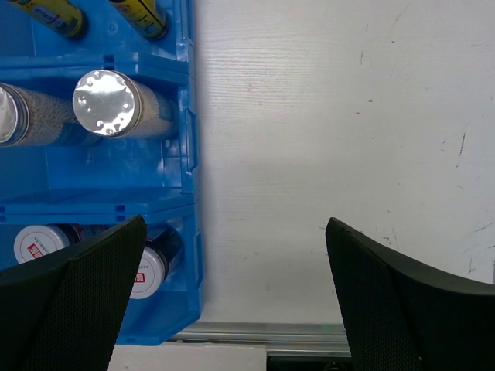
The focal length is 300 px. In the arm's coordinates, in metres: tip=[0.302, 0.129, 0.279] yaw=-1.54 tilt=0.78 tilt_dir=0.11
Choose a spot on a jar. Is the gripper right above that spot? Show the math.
Jar: pixel (114, 106)
Spot straight below the gripper: (258, 180)
Offset right in the image ≈ -0.119 m
Offset up in the image ≈ 0.075 m
Image right, in the arm's axes = (cos(yaw), sin(yaw)) = (cos(-1.54), sin(-1.54)) = (0.031, -1.000)
Image up, in the arm's axes = (-sin(yaw), cos(yaw)) = (1.000, 0.031)
Move = offset right · image right + offset up · image up = -0.119 · (0.031, -1.000) + 0.075 · (1.000, 0.031) = (0.071, 0.121) m
New position = tip + move = (0.302, 0.129) + (0.071, 0.121) = (0.373, 0.250) m
Length of the move = √(0.071² + 0.121²) = 0.140 m
Lined up (within 0.02 m)? 0.140 ≥ 0.02, so no
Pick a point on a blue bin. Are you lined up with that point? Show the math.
Blue bin: pixel (107, 182)
Spot straight below the gripper: (258, 180)
Offset right in the image ≈ -0.213 m
Offset up in the image ≈ -0.005 m
Image right, in the arm's axes = (cos(yaw), sin(yaw)) = (cos(-1.54), sin(-1.54)) = (0.031, -1.000)
Image up, in the arm's axes = (-sin(yaw), cos(yaw)) = (1.000, 0.031)
Move = offset right · image right + offset up · image up = -0.213 · (0.031, -1.000) + (-0.005) · (1.000, 0.031) = (-0.012, 0.213) m
New position = tip + move = (0.302, 0.129) + (-0.012, 0.213) = (0.290, 0.342) m
Length of the move = √((-0.012)² + 0.213²) = 0.213 m
Lined up (within 0.02 m)? 0.213 ≥ 0.02, so no
